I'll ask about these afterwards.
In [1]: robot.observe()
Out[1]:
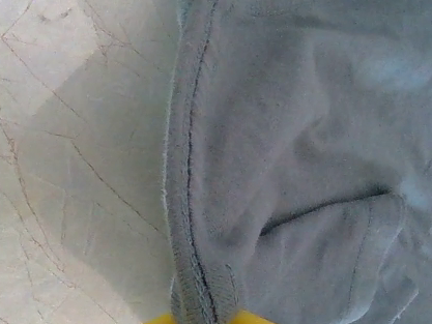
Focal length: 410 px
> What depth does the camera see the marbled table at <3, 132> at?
12.9 centimetres
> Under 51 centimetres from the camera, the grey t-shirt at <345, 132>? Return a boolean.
true
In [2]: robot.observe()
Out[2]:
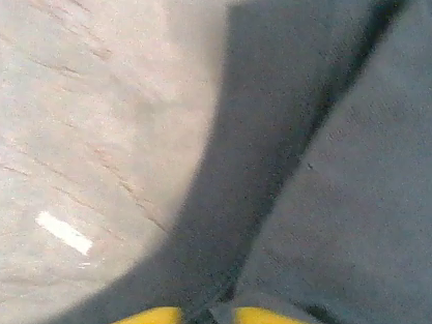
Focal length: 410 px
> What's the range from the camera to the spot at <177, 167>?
12.3 centimetres
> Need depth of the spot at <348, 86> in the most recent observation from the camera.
11.5 centimetres
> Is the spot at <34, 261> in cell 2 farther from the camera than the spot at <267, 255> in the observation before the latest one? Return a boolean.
false
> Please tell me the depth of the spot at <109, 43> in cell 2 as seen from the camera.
11.2 centimetres
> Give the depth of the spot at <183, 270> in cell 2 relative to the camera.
13.3 centimetres
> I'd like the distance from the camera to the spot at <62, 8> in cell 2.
10.9 centimetres
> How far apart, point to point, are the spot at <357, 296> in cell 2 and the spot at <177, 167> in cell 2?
7.0 centimetres
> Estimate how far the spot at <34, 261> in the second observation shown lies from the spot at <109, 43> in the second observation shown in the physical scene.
7.6 centimetres
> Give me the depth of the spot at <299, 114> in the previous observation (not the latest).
18.7 centimetres
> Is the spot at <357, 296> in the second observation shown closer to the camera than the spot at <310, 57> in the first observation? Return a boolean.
true
